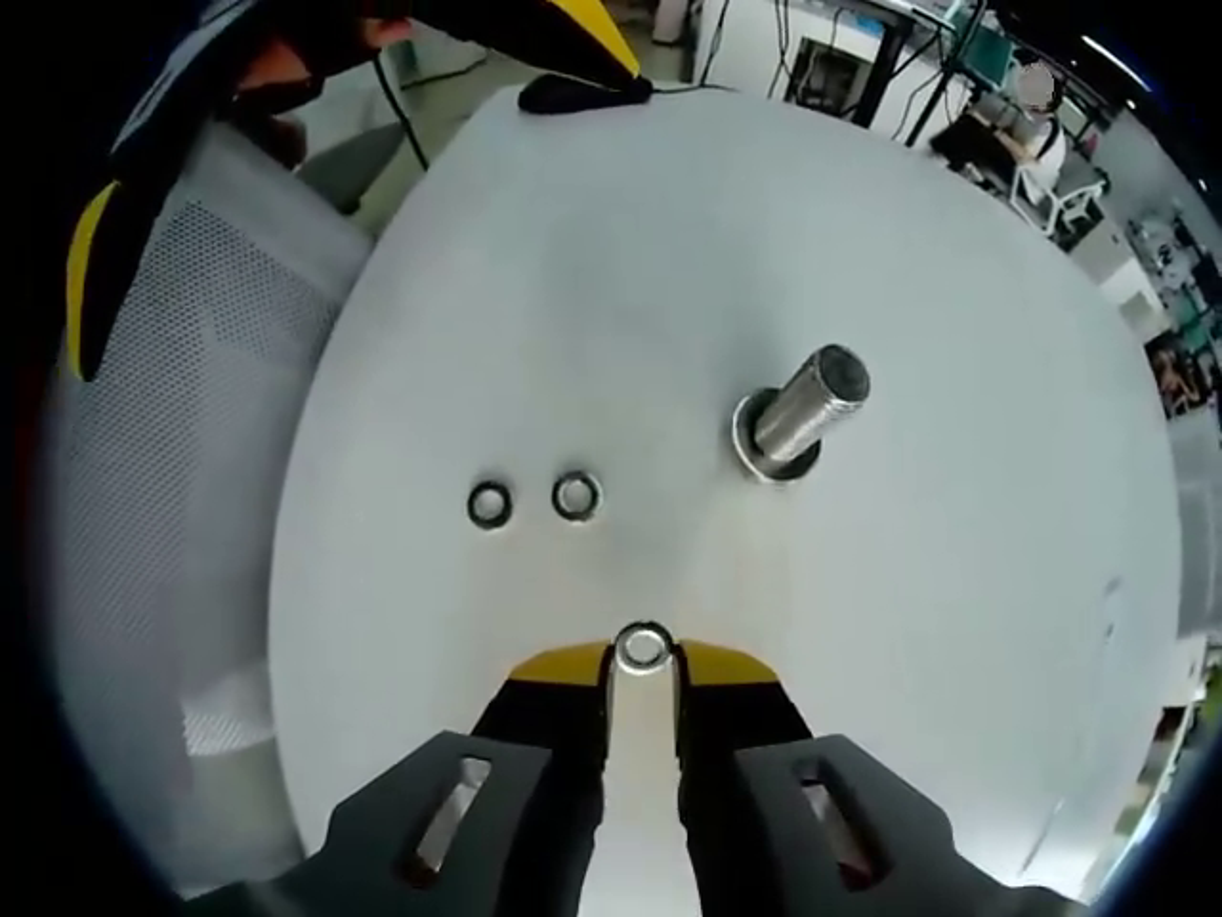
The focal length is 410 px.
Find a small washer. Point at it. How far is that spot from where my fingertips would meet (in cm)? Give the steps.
Where the fingertips would meet: at (640, 652), depth ~ 12.5 cm
Small washer: at (489, 505), depth ~ 15.0 cm
Forward = object depth - fingertip depth = 15.0 - 12.5 = 2.5 cm
Right of the fingertips ~ -5.8 cm
Down from the fingertips ~ -4.7 cm
Total distance = sqrt(forward**2 + right**2 + down**2) = sqrt(2.5**2 + (-5.8)**2 + (-4.7)**2) = 7.9 cm
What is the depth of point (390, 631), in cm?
13.5
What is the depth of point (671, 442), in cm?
15.7
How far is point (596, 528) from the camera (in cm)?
14.8
